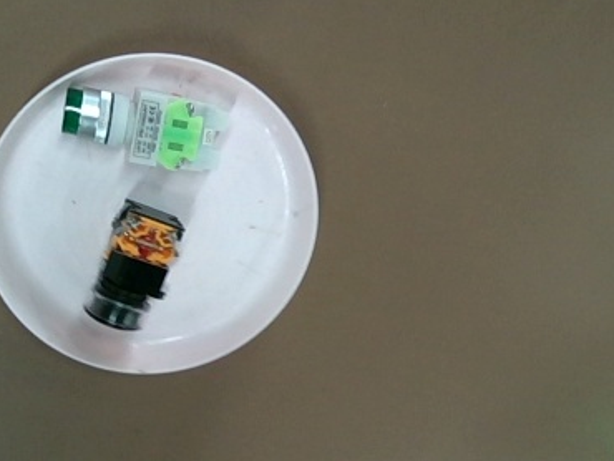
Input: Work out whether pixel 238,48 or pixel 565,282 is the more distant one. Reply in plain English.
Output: Pixel 565,282 sits farther back.
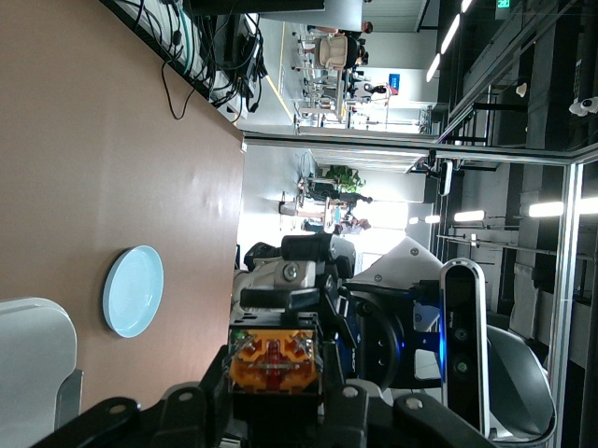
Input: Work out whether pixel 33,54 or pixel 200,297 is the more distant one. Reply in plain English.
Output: Pixel 200,297 sits farther back.
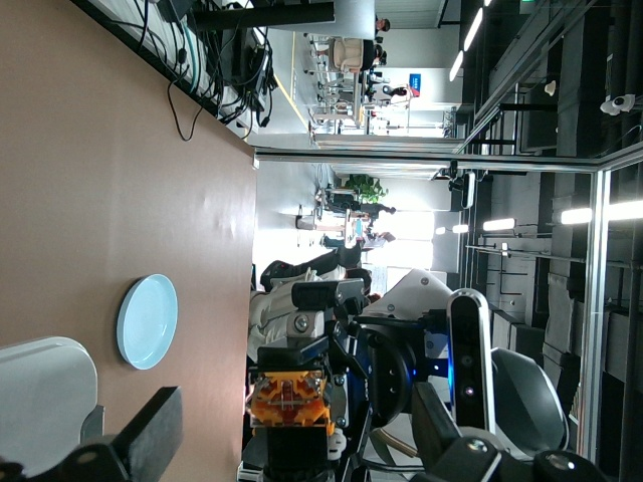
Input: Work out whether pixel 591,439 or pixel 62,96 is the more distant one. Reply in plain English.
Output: Pixel 591,439 sits farther back.
